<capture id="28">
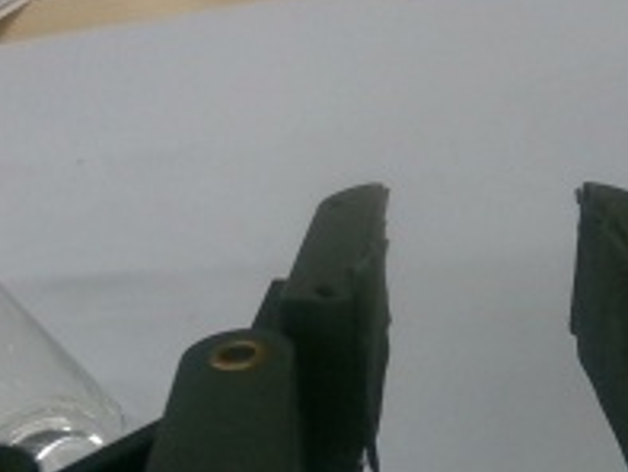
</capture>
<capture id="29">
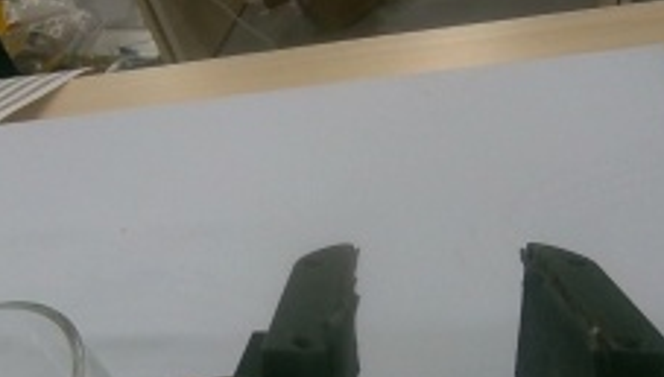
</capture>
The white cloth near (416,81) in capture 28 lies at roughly 30 centimeters from the camera.
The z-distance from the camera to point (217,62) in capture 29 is 51 centimeters.
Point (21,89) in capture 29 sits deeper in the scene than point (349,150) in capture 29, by 22 centimeters.
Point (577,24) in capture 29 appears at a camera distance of 42 centimeters.
